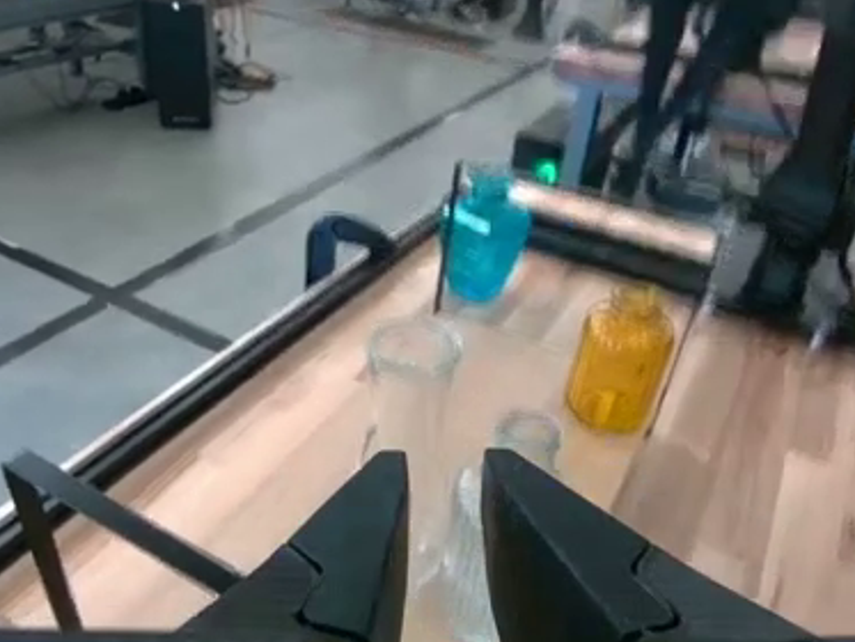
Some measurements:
Which direction should a lid resting on the yellow vase at 626,340 be shifted in the image to cover the blue vase at 489,223 instead, left or right?
[1] right
[2] left
Answer:
[2] left
In the camera's view, which way would the yellow vase at 626,340 need to slide to line up with the blue vase at 489,223: right or left?
[1] right
[2] left
Answer:
[2] left
